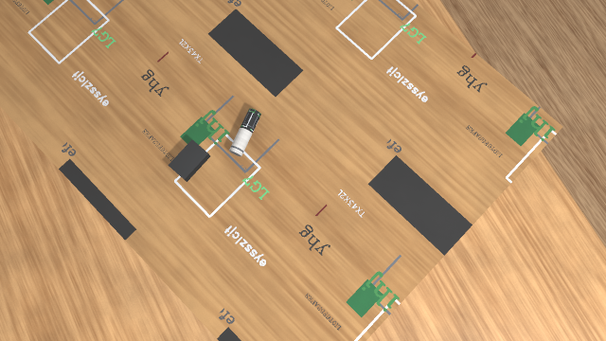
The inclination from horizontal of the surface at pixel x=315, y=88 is 0 deg.
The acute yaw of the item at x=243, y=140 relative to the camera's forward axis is 27 deg.
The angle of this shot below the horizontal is 77 deg.
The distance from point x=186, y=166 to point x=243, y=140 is 6.4 cm.
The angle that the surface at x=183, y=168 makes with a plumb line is 89 deg.
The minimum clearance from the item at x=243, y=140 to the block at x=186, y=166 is 2.1 cm.
